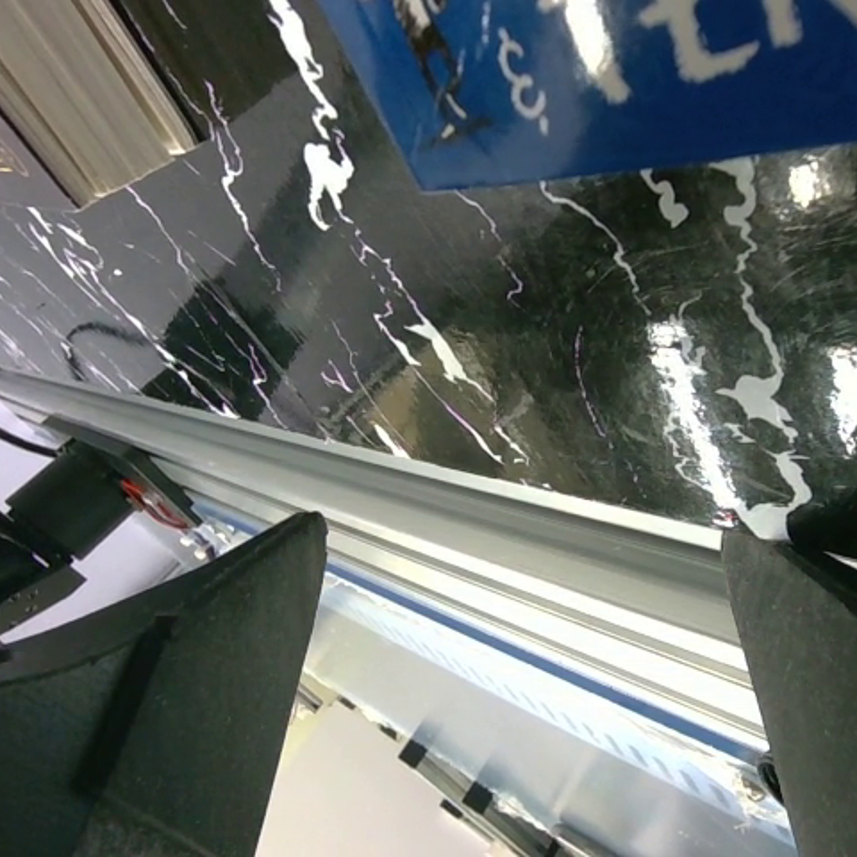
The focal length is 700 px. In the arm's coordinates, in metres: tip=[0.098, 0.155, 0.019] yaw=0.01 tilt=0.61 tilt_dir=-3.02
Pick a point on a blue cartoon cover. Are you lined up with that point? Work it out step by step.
Blue cartoon cover: at (506, 90)
Spot straight below the gripper: (553, 487)
Offset right in the image: about 0.011 m, after correcting for the viewing angle (in raw pixels, the point is left of the landing spot)
Offset up in the image: about 0.103 m
Image right, in the arm's axes = (cos(yaw), sin(yaw)) = (cos(0.01), sin(0.01)) = (1.000, 0.010)
Image up, in the arm's axes = (-sin(yaw), cos(yaw)) = (-0.010, 1.000)
Move = offset right * image right + offset up * image up = 0.011 * (1.000, 0.010) + 0.103 * (-0.010, 1.000) = (0.010, 0.103) m
Target = tip + move = (0.098, 0.155) + (0.010, 0.103) = (0.108, 0.258) m
Distance to move = sqrt(0.010^2 + 0.103^2) = 0.103 m
Lined up (within 0.02 m)? 0.103 >= 0.02, so no
